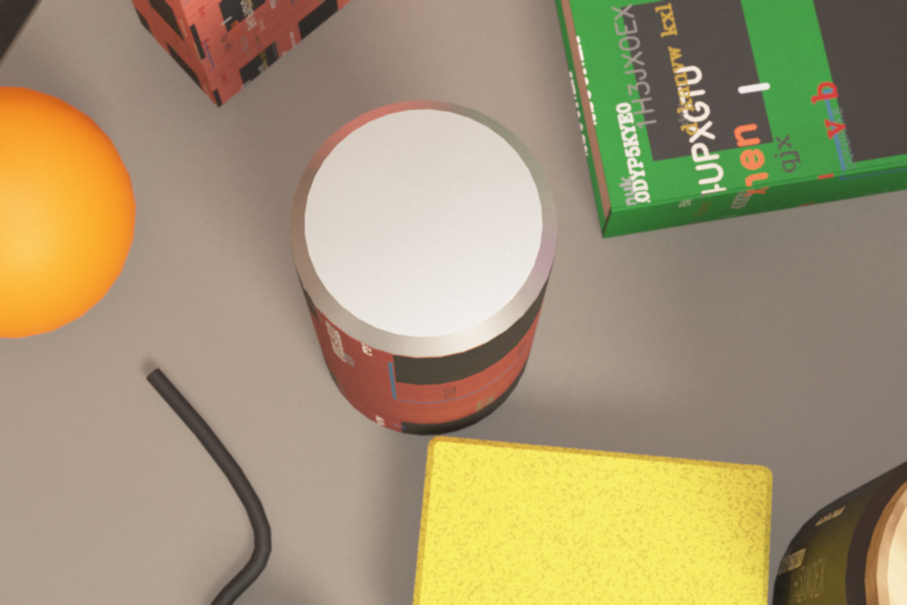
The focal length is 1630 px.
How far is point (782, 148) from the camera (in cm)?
50.0
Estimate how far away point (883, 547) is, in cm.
38.4
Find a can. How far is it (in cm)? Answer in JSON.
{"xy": [424, 262], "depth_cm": 39.4}
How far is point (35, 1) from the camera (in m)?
1.287
